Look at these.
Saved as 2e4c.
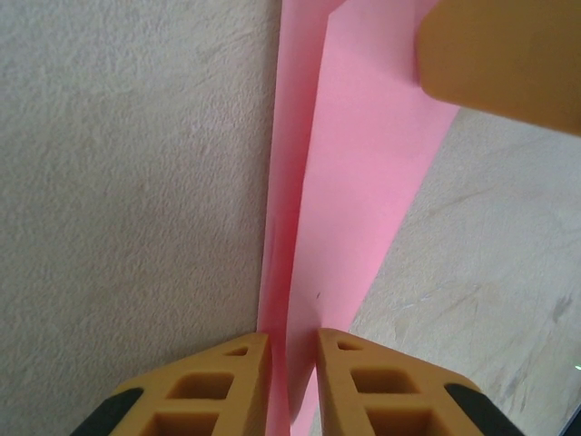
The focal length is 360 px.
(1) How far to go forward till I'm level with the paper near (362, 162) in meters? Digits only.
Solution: 0.021
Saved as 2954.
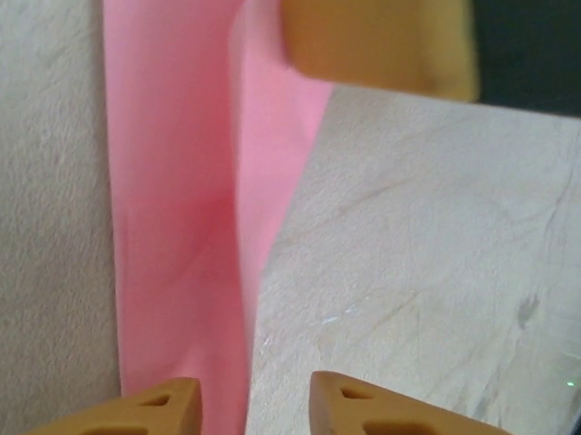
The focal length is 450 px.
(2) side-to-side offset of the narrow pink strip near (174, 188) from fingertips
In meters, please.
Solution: 0.018 to the left
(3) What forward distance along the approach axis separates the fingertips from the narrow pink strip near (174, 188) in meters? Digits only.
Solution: 0.025
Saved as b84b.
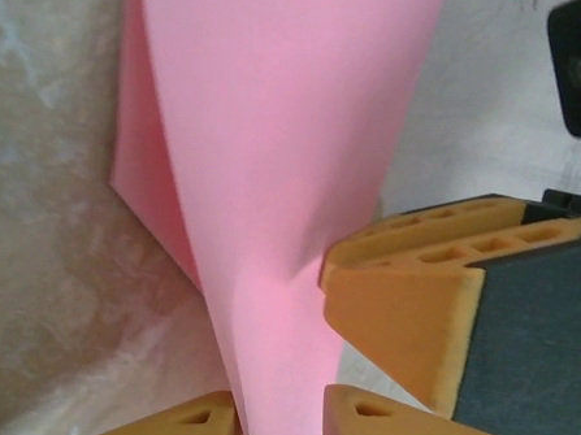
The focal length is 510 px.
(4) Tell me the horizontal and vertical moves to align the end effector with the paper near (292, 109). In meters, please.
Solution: 0.003 to the right, 0.044 up
